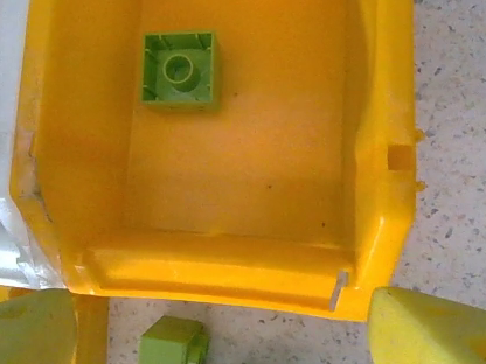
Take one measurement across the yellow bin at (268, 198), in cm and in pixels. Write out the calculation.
Physical span: about 12.1 cm
Edges: (21, 88), (412, 88)
Span in pixels = 412 - 21 = 391 px
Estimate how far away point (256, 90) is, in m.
0.211
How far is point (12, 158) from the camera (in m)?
0.146
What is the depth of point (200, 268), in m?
0.167
